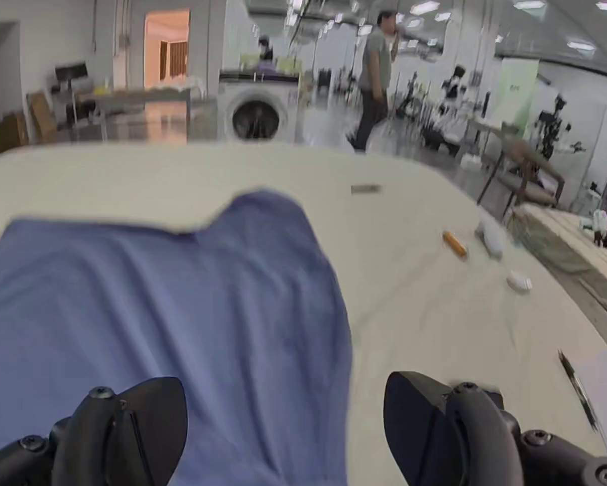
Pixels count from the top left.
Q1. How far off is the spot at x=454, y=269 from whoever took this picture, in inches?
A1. It's 18.5 inches away.

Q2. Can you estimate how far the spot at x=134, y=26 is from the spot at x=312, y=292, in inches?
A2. Looks like 308.7 inches.

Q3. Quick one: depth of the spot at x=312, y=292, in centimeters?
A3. Maybe 35.7 centimeters.

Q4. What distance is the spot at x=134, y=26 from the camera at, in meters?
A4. It's roughly 4.671 meters from the lens.

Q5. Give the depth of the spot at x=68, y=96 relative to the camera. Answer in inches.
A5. 156.9 inches or so.

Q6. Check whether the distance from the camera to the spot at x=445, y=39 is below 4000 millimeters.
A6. no

